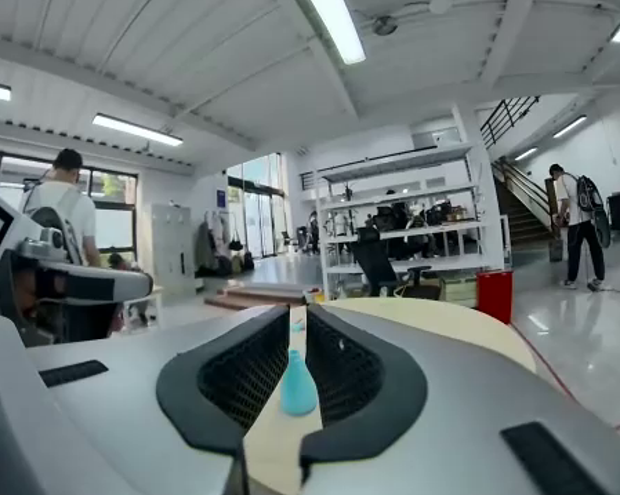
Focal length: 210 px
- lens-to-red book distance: Can't see any red book.
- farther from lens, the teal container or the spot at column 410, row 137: The spot at column 410, row 137.
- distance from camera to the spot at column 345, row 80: 2.0 m.
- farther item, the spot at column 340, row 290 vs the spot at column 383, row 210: The spot at column 383, row 210.
